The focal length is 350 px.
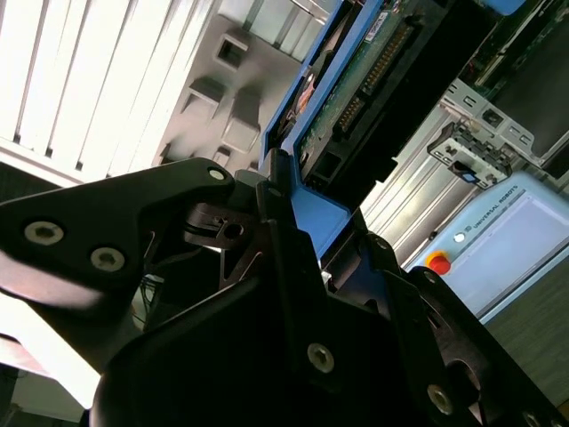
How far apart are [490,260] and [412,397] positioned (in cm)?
57.9

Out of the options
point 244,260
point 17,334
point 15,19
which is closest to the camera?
point 17,334

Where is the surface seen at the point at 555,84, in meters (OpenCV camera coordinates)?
(0.278, -0.129, 0.356)

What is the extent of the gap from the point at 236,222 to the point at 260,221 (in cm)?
1.0

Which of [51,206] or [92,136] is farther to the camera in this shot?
[92,136]

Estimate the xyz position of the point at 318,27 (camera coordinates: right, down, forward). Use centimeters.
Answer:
(4.1, -21.4, 40.5)

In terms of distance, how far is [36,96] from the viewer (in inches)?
16.99

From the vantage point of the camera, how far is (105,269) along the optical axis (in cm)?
6.6

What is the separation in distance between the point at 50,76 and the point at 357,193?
449mm

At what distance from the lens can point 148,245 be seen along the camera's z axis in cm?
9.1

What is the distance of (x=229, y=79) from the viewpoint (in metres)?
0.42

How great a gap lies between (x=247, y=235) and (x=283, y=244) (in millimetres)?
25

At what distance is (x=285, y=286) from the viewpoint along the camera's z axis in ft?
0.26

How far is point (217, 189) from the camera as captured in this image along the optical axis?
105 millimetres

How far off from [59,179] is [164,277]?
91.4 cm

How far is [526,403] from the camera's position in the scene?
85mm

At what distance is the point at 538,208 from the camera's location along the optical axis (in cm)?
51.0

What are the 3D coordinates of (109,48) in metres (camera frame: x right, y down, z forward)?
(-0.204, -0.191, 0.408)

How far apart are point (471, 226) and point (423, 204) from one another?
0.07 m

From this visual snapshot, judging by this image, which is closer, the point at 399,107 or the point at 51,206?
the point at 51,206

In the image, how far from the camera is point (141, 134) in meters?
0.46

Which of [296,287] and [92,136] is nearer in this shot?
[296,287]

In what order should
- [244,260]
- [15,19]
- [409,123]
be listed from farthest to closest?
1. [15,19]
2. [409,123]
3. [244,260]
